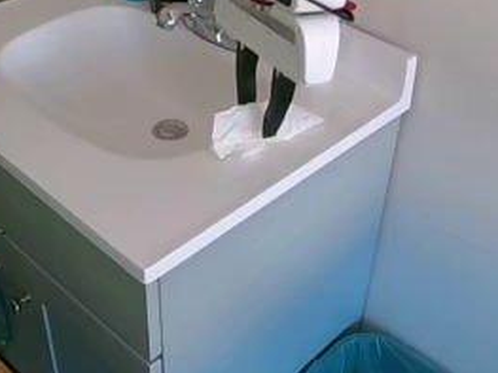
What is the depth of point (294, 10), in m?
0.743
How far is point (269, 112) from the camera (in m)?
0.854
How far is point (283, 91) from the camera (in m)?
0.832
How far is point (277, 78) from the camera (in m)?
0.828
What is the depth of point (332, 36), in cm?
76.5
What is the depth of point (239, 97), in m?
0.909
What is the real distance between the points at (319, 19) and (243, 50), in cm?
14.9
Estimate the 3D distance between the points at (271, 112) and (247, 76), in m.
0.069
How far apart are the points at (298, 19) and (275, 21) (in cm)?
5.8
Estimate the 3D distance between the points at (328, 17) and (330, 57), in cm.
4.1
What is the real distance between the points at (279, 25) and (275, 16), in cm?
1.2
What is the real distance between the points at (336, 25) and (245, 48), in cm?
14.7
